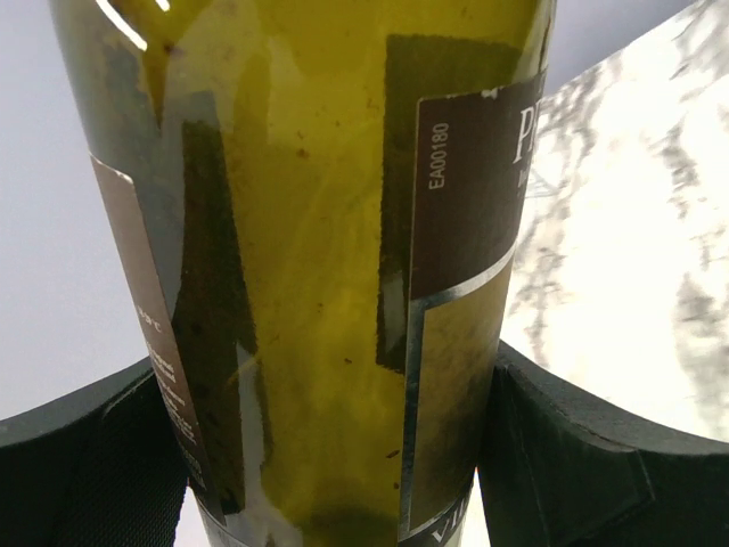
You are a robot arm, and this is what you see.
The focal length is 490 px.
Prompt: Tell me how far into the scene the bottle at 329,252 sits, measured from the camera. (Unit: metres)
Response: 0.064 m.

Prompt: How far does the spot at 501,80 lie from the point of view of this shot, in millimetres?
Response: It's about 61 mm away.

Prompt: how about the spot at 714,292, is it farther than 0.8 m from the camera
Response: no

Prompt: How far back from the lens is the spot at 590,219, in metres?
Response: The camera is 0.432 m from the spot at 590,219.

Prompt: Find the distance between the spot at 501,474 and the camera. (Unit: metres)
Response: The spot at 501,474 sits about 0.108 m away.

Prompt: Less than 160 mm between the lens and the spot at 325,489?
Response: yes

